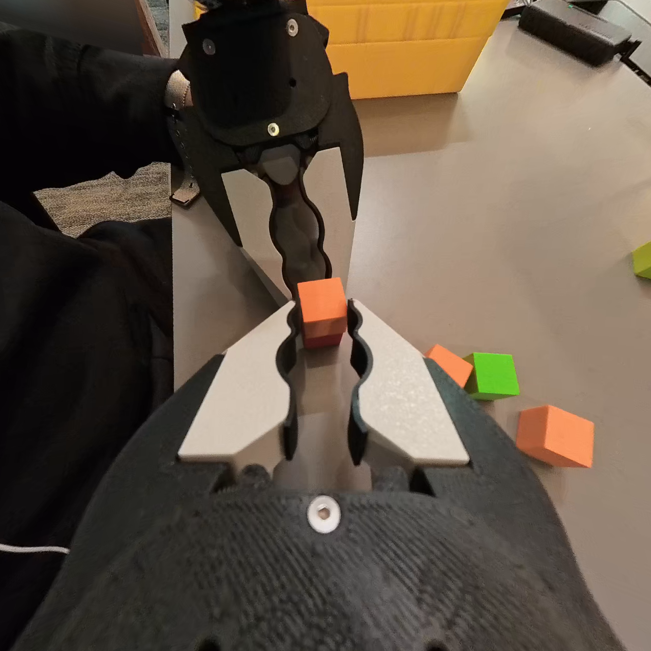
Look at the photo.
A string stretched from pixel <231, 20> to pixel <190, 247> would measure 14.1 centimetres.
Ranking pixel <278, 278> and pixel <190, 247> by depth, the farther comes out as pixel <190, 247>.
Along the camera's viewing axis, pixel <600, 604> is 14.5 centimetres out.
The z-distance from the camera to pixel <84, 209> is 110.6 centimetres.
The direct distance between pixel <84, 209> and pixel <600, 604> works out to 160.1 centimetres.
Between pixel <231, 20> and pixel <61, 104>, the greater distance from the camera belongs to pixel <61, 104>.
